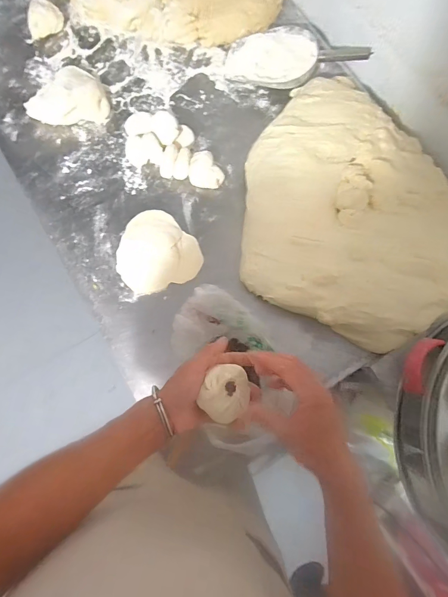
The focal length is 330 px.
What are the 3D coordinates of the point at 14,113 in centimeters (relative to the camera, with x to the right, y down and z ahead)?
(-47.4, -41.8, 75.2)

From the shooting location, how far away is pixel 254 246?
63.4 centimetres

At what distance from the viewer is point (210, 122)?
2.479 feet

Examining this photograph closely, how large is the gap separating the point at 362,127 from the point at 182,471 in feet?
2.331

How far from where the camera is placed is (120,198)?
0.710m

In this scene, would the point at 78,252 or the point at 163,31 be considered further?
the point at 163,31

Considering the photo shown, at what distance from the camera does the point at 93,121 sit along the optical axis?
0.749 meters

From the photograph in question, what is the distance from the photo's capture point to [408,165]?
61.7cm

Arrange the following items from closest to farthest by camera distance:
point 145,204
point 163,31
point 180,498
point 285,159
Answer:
point 180,498 → point 285,159 → point 145,204 → point 163,31

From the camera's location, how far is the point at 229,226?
697 mm

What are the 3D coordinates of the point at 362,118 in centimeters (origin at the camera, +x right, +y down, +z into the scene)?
(27.4, -35.6, 65.9)

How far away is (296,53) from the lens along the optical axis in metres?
0.737

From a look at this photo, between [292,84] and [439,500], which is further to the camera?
[292,84]

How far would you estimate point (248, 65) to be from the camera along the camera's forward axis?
2.509 ft

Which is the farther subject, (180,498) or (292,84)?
(292,84)

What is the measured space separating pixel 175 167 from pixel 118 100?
0.241m

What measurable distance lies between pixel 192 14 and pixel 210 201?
1.511 ft

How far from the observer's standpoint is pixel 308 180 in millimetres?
619

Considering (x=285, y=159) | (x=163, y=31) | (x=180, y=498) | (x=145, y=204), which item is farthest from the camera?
(x=163, y=31)

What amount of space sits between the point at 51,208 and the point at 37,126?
20.6 cm

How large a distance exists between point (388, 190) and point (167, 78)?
1.867 ft

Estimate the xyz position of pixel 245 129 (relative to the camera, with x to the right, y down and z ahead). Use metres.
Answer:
(0.049, -0.383, 0.755)

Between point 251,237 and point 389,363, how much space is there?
1.133ft
